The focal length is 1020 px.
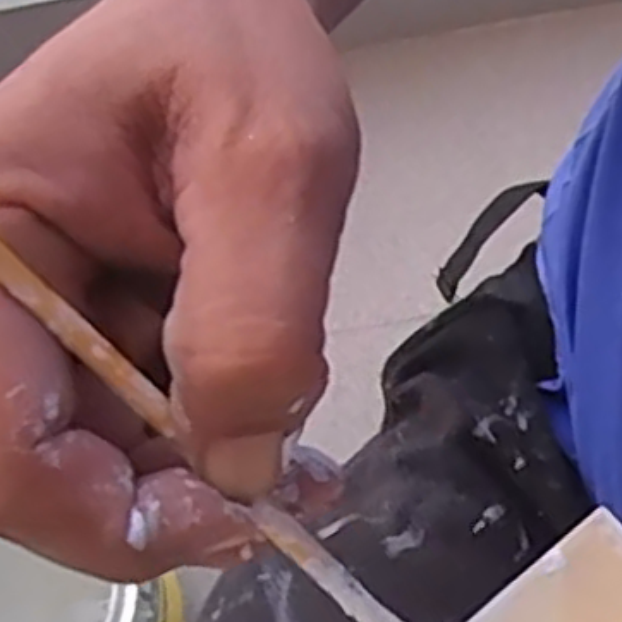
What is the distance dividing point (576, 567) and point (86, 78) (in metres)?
0.135

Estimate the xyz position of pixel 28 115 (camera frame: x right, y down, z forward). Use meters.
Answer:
(-0.045, -0.031, 0.165)

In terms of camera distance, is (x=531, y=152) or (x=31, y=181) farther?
(x=531, y=152)

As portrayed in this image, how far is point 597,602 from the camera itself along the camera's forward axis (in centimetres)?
20.6

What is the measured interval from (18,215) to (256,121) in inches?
1.60

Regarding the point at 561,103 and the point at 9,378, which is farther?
the point at 561,103

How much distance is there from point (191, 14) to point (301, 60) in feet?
0.070

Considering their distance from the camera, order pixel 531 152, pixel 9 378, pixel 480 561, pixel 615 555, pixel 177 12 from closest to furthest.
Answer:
pixel 9 378, pixel 177 12, pixel 615 555, pixel 480 561, pixel 531 152

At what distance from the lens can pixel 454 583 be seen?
0.315 meters

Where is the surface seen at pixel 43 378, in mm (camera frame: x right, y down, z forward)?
(-41, 11, 158)

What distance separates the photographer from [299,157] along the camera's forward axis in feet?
0.534

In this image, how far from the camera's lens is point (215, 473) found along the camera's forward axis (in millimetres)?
171

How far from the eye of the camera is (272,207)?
16.0 cm

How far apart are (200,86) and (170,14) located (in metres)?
0.024

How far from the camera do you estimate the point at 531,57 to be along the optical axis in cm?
89.9

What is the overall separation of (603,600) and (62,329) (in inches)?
4.82

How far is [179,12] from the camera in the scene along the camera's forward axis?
184 millimetres

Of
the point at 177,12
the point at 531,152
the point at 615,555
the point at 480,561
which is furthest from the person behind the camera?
the point at 531,152

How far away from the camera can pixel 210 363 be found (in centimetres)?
15.6

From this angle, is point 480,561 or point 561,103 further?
point 561,103

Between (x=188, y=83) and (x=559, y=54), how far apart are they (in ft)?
2.577

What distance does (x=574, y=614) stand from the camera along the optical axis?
206 millimetres

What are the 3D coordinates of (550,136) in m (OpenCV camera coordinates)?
(0.203, -0.148, 0.861)
